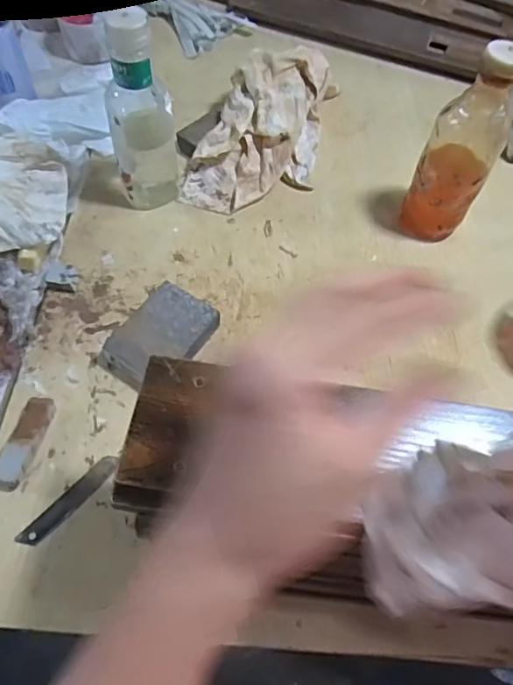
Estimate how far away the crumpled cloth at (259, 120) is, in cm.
65.9
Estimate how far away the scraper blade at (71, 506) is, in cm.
45.9
